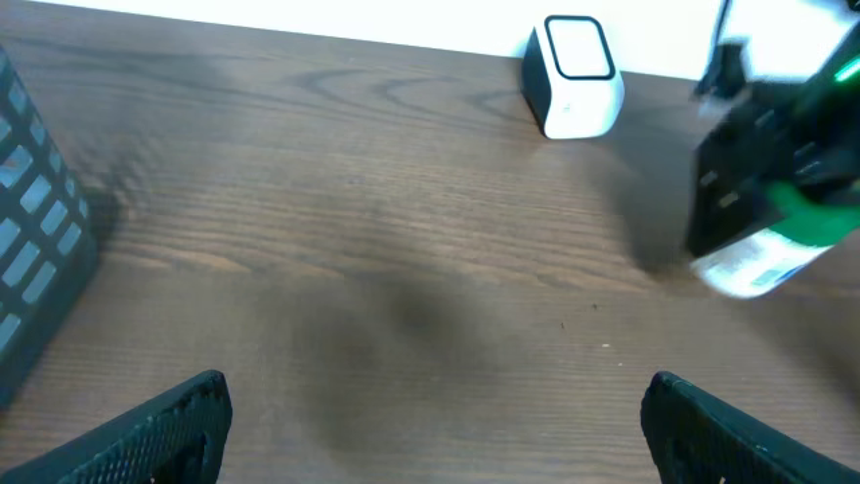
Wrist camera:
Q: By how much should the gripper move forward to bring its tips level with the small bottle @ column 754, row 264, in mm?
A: 180 millimetres
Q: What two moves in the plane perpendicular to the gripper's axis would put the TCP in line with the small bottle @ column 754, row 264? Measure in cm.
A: 21.1 centimetres to the right, 6.6 centimetres down
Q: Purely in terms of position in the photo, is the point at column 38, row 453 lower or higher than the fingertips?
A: lower
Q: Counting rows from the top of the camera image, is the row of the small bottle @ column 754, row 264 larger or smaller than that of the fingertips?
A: smaller
